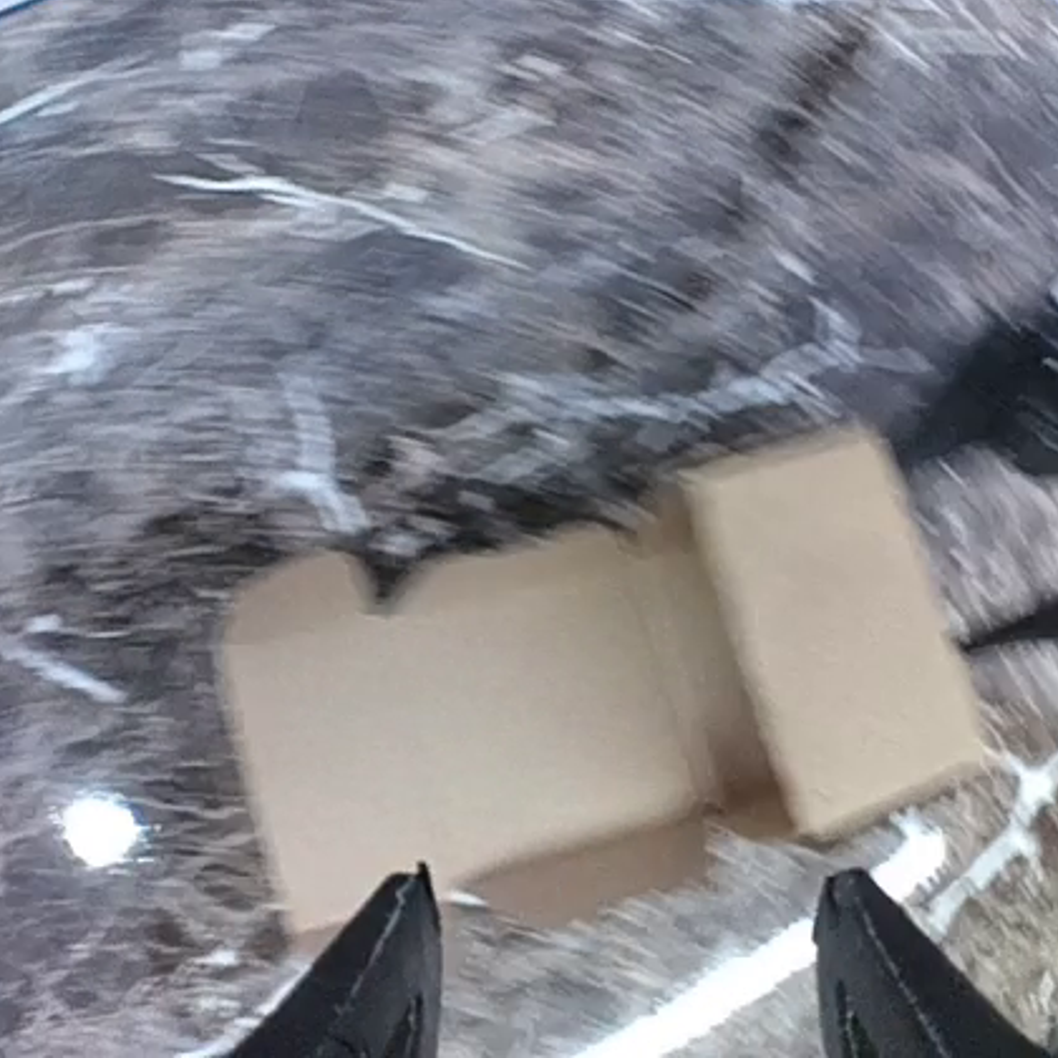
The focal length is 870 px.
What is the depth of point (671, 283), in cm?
38.1
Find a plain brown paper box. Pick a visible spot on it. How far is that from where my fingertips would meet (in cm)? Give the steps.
Where the fingertips would meet: at (636, 914), depth ≈ 9.2 cm
Plain brown paper box: at (532, 731), depth ≈ 30.1 cm
Forward = object depth - fingertip depth = 30.1 - 9.2 = 20.9 cm
Right of the fingertips ≈ -3.3 cm
Down from the fingertips ≈ 4.5 cm
Distance = √(forward² + right² + down²) = √(20.9² + (-3.3)² + 4.5²) = 21.6 cm
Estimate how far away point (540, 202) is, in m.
0.38
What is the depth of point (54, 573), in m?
0.28
